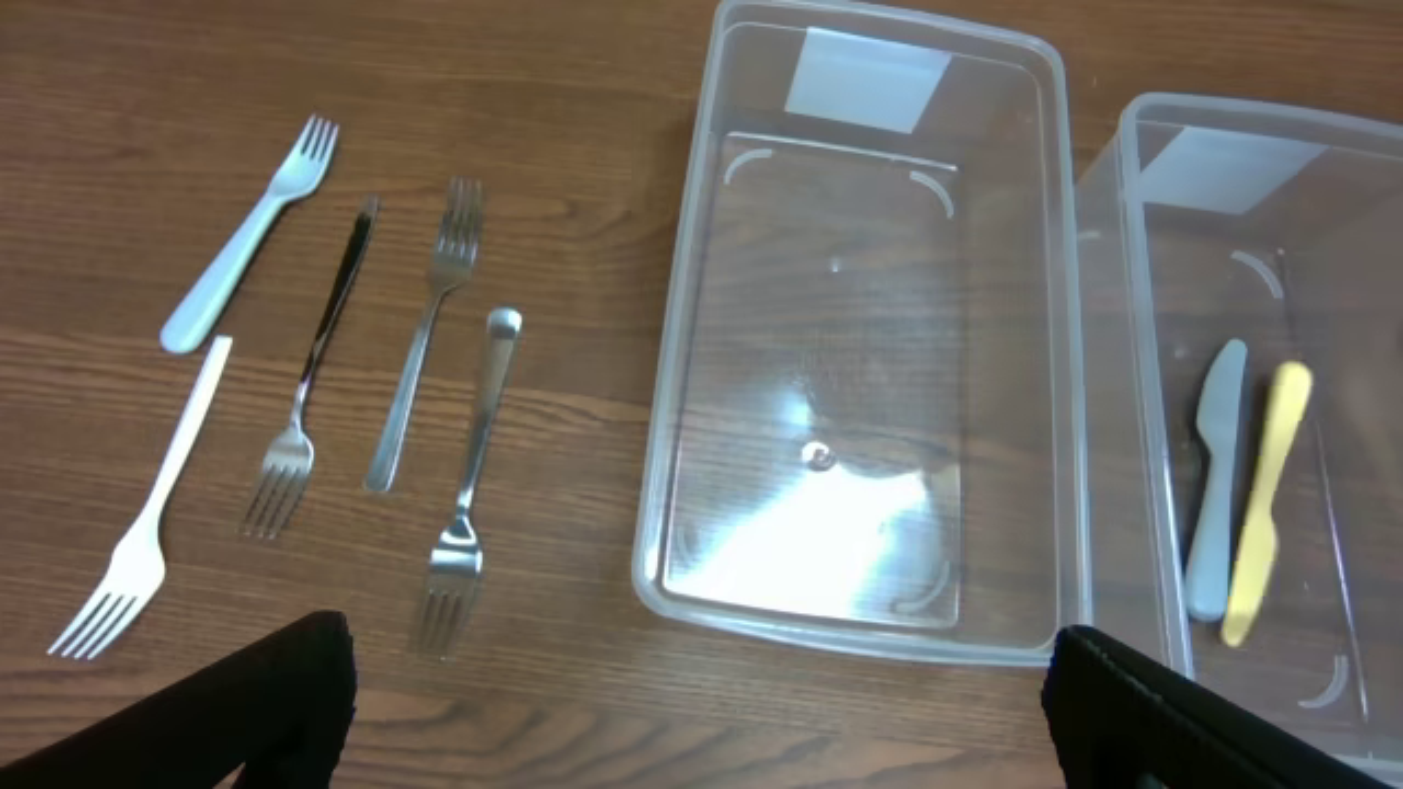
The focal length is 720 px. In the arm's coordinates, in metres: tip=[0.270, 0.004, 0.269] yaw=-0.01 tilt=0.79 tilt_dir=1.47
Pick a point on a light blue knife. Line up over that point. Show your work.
Light blue knife: pixel (1213, 481)
Spot straight below the gripper: (652, 644)
Gap right in the image ≈ 0.312 m
Gap up in the image ≈ 0.088 m
Image right, in the arm's axes = (cos(yaw), sin(yaw)) = (cos(-0.01), sin(-0.01)) = (1.000, -0.010)
Image up, in the arm's axes = (-sin(yaw), cos(yaw)) = (0.010, 1.000)
Move = gap right · image right + gap up · image up = 0.312 · (1.000, -0.010) + 0.088 · (0.010, 1.000) = (0.313, 0.085) m
New position = tip + move = (0.270, 0.004) + (0.313, 0.085) = (0.583, 0.089) m
Length of the move = √(0.313² + 0.085²) = 0.324 m
Lined up already (within 0.02 m)? 0.324 ≥ 0.02, so no
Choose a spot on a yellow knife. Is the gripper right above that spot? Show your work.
Yellow knife: pixel (1263, 494)
Spot straight below the gripper: (652, 644)
Gap right in the image ≈ 0.342 m
Gap up in the image ≈ 0.081 m
Image right, in the arm's axes = (cos(yaw), sin(yaw)) = (cos(-0.01), sin(-0.01)) = (1.000, -0.010)
Image up, in the arm's axes = (-sin(yaw), cos(yaw)) = (0.010, 1.000)
Move = gap right · image right + gap up · image up = 0.342 · (1.000, -0.010) + 0.081 · (0.010, 1.000) = (0.343, 0.078) m
New position = tip + move = (0.270, 0.004) + (0.343, 0.078) = (0.613, 0.082) m
Length of the move = √(0.343² + 0.078²) = 0.352 m
Lined up (within 0.02 m)? 0.352 ≥ 0.02, so no
